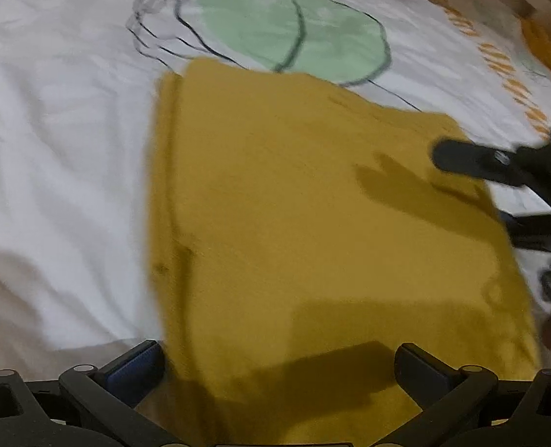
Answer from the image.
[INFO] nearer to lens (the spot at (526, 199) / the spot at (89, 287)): spot at (89, 287)
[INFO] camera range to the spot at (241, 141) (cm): 17
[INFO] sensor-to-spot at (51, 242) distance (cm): 13
